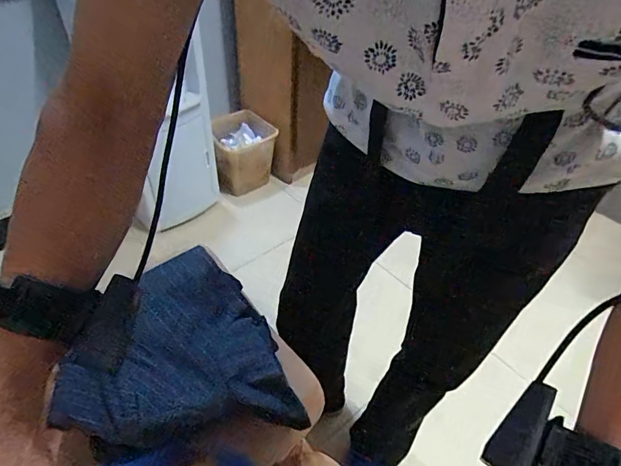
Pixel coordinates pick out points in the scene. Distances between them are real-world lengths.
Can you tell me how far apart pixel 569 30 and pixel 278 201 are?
5.153 feet

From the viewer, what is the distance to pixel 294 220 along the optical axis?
1.750 metres

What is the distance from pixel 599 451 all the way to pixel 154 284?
485 millimetres

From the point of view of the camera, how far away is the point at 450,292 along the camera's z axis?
0.643 meters

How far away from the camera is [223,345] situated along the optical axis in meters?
0.549

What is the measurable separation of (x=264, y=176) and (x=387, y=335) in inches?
37.70

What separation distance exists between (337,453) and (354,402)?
131 millimetres

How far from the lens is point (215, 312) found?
0.570m

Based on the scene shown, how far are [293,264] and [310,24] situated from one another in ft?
1.658

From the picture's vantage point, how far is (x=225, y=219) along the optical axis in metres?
1.654

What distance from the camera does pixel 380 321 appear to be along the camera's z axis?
1.072 metres

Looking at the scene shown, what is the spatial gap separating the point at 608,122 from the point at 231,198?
1429 mm

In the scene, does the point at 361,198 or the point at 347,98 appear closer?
the point at 347,98

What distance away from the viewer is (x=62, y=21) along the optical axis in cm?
112.6

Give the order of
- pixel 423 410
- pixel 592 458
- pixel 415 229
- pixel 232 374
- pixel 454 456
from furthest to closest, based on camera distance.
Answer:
1. pixel 454 456
2. pixel 423 410
3. pixel 415 229
4. pixel 232 374
5. pixel 592 458

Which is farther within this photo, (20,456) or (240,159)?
(240,159)

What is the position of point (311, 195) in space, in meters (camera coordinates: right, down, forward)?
(0.000, -0.059, 0.659)

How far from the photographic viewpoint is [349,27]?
0.778 feet

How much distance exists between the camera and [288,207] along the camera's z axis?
1.758 m

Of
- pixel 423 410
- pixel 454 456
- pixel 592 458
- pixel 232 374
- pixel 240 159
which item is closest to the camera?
pixel 592 458

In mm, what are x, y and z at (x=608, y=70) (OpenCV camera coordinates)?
(151, -82, 221)

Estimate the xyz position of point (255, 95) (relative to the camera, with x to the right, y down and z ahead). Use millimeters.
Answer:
(-225, -549, 1656)

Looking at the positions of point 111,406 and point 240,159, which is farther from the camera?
point 240,159
